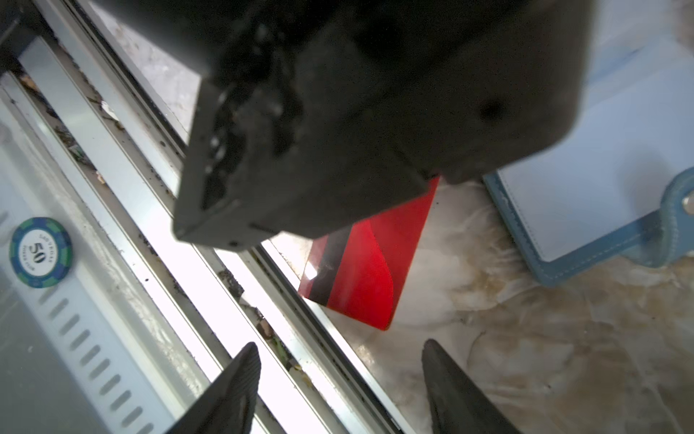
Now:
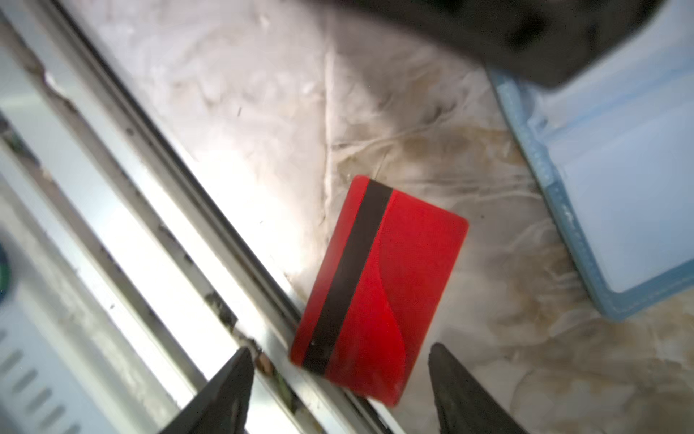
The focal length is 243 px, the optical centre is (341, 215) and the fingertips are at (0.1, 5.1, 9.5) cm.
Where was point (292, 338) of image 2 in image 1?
[288, 309]
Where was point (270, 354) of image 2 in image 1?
[270, 321]
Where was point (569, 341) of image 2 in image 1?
[515, 306]
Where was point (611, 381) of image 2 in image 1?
[553, 341]
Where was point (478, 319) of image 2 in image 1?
[437, 287]
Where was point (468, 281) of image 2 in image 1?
[429, 255]
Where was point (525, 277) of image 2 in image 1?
[474, 253]
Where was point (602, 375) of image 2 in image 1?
[544, 335]
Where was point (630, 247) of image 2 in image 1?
[557, 225]
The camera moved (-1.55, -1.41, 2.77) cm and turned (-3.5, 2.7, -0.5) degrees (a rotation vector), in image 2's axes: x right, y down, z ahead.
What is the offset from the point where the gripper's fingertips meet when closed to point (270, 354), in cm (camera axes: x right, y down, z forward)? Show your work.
Match in image 1: (270, 321)
Lens distortion: small
With the camera's turn undone = (270, 321) rotated by (3.5, -2.7, 0.5) degrees = (258, 305)
Shift in y = 305 - 354 = -49 px
Pixels from centre = 305 - 215 = 90 px
Depth = (focal length × move down - pixels from centre × move ahead) / shift = (243 × (-1.41) - 90 × 2.77) / (-49) = (-342.63 - 249.3) / (-49) = -591.93 / (-49) = 12.1 cm
Right of the camera ≈ -3.5 cm
Down from the camera ≈ 6.5 cm
Offset = (right, down, depth) - fingertips = (-3.5, 6.5, 12.1) - (0.1, 5.1, 9.5) = (-3.6, 1.4, 2.6) cm
If I closed now, would that point be between the fingertips? no
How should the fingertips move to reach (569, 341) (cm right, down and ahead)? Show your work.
Match in image 1: (515, 306)
Lens distortion: small
With the camera's turn undone = (515, 306) rotated by (3.5, -2.7, 0.5) degrees = (494, 288)
Shift in x = 494 - 569 = -75 px
Pixels from centre = 494 - 341 = 153 px
Depth = (focal length × move right - pixels from centre × move ahead) / shift = (243 × (-1.55) - 153 × 2.77) / (-75) = (-376.65 - 423.81) / (-75) = -800.46 / (-75) = 10.7 cm
Right of the camera ≈ 10.1 cm
Down from the camera ≈ 5.2 cm
Offset = (right, down, depth) - fingertips = (10.1, 5.2, 10.7) - (0.1, 5.1, 9.5) = (10.0, 0.1, 1.2) cm
If I closed now, would that point be between the fingertips? no
